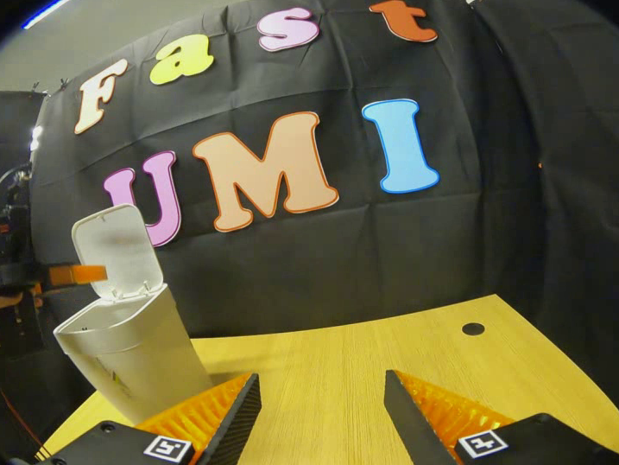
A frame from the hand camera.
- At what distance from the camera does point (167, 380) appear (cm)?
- It's about 34.3 centimetres away.
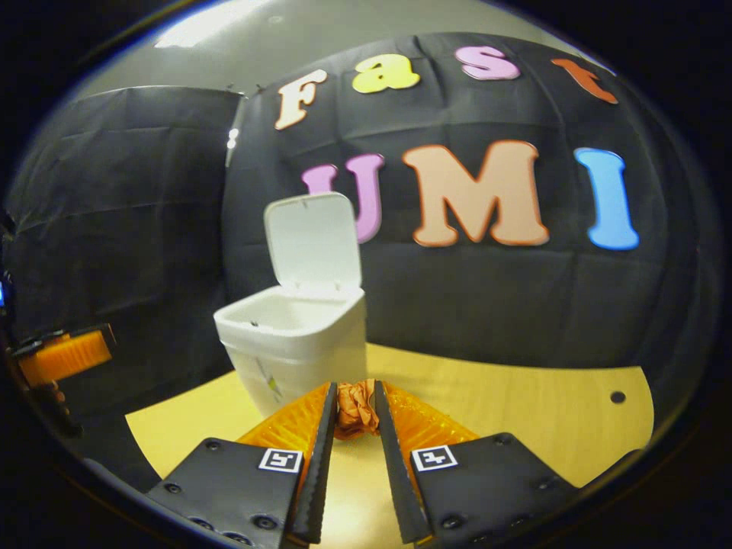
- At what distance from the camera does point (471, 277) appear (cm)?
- It's about 58.6 centimetres away.
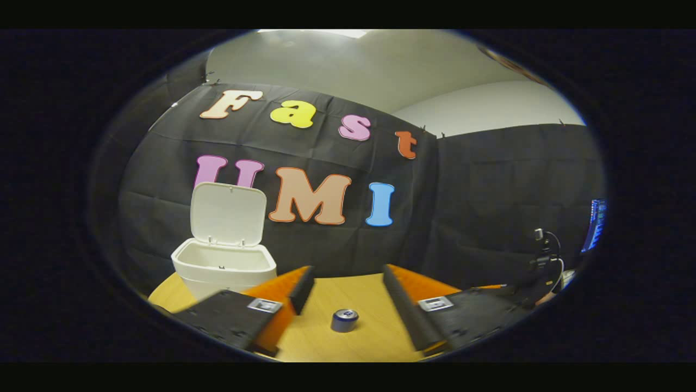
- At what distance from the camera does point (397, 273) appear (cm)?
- It's about 12.1 centimetres away.
